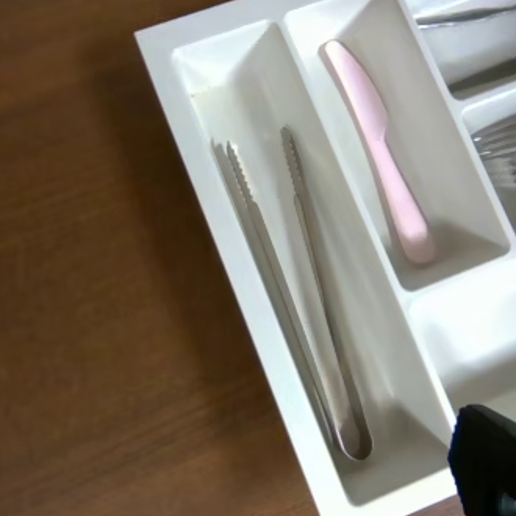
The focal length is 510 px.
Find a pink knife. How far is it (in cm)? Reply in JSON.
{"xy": [361, 97], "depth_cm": 37.1}
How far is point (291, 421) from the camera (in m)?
0.294
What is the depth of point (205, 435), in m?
0.340
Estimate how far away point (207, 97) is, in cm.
36.9
